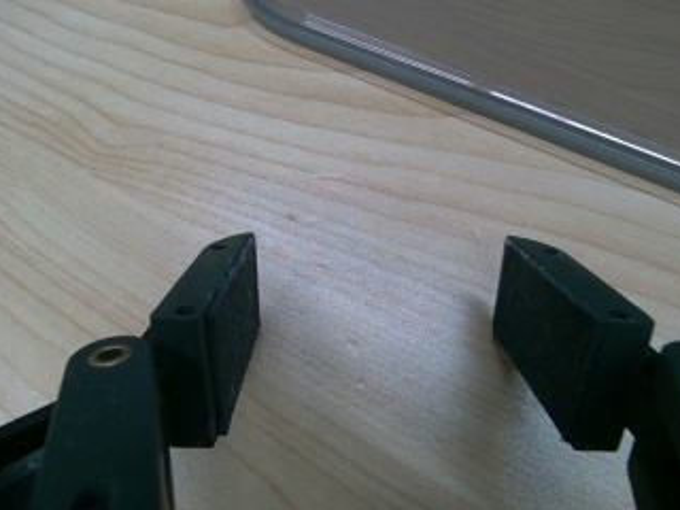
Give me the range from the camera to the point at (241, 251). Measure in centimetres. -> Approx. 8.5 cm.
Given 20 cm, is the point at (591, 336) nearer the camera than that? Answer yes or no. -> Yes.
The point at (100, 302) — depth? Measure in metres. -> Approx. 0.108 m.
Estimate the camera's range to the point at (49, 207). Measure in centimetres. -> Approx. 12.2 cm.
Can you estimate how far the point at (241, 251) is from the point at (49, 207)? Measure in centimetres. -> Approx. 7.1 cm.
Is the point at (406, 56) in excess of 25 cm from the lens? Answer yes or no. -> No.
